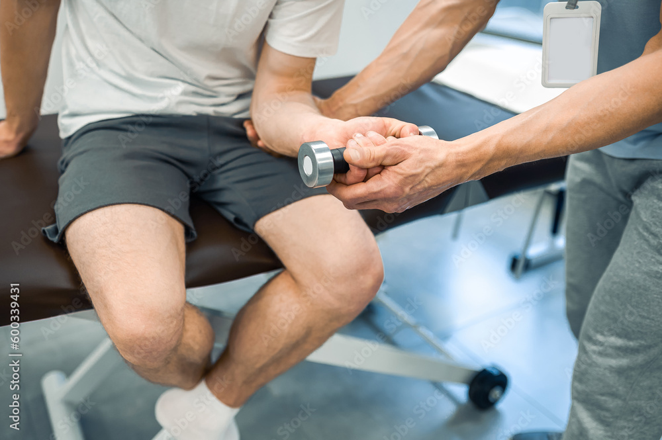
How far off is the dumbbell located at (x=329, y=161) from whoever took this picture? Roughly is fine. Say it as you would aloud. ninety-four centimetres
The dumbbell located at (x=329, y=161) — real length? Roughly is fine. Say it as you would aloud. seventeen centimetres
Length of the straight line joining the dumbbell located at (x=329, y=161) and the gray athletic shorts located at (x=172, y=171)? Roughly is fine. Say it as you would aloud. thirty-seven centimetres
